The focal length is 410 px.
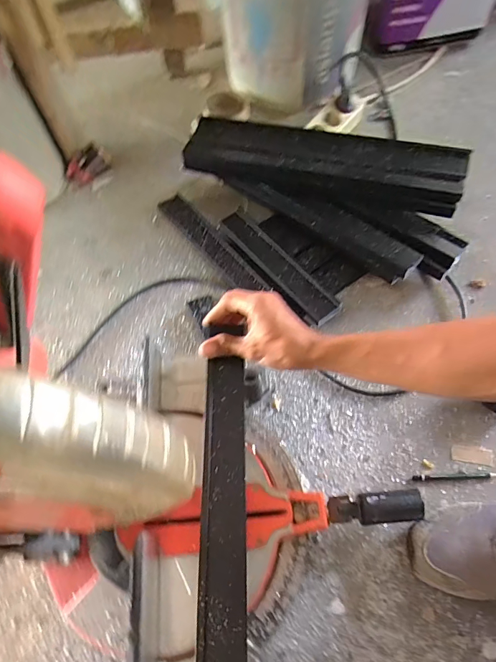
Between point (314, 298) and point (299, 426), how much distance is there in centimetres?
19.8

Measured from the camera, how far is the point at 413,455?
0.529 meters

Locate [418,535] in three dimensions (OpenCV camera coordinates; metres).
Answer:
(0.199, 0.243, 0.435)

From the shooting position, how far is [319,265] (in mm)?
704

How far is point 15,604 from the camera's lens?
0.461m

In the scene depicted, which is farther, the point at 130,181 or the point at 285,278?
the point at 130,181

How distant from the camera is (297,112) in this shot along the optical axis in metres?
0.956

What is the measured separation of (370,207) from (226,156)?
0.843 ft

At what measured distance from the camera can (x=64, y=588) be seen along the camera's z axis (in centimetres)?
40.9

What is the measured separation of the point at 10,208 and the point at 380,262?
0.560 m

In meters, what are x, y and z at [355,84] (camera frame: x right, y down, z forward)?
(0.214, -0.458, 0.916)

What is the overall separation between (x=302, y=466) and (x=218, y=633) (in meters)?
0.248

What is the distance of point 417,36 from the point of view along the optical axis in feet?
3.132

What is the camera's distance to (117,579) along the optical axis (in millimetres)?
386

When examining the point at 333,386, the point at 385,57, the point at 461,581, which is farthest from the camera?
the point at 385,57

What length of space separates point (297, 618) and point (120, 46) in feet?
3.530

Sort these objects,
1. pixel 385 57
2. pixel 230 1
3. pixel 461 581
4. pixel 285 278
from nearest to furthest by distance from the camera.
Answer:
pixel 461 581 → pixel 285 278 → pixel 230 1 → pixel 385 57

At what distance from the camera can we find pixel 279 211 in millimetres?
749

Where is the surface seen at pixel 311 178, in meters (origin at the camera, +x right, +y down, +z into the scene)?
(0.104, -0.225, 0.716)

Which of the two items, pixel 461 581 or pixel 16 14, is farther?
pixel 16 14

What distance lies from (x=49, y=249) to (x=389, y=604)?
0.781 m

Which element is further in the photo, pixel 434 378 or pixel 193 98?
pixel 193 98

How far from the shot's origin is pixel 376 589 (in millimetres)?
443
